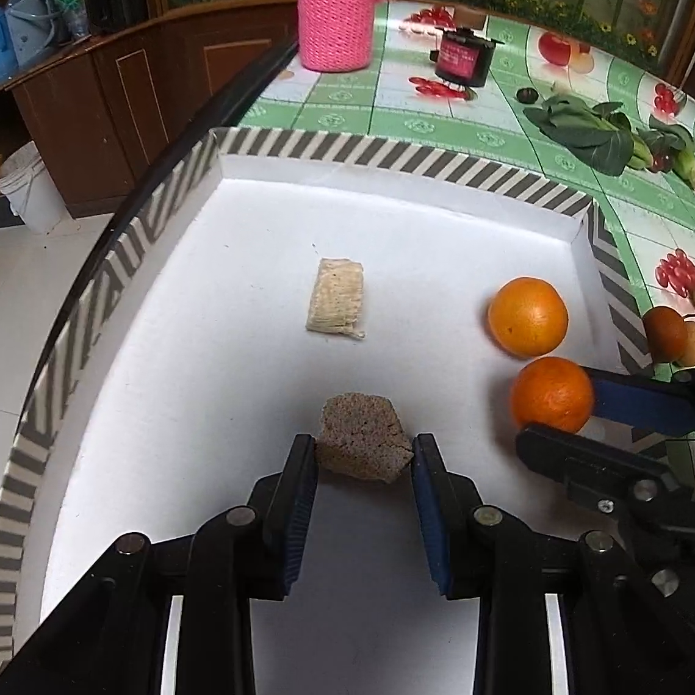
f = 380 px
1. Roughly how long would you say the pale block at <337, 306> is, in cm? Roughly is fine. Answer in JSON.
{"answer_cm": 3}
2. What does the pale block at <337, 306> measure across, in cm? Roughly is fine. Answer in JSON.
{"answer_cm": 2}
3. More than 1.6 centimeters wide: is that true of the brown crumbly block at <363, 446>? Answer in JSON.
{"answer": true}
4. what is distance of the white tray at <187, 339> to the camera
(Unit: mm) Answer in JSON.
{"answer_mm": 151}
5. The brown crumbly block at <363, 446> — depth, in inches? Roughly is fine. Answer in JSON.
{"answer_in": 4}
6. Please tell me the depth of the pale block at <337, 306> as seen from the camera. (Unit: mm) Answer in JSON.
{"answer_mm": 145}
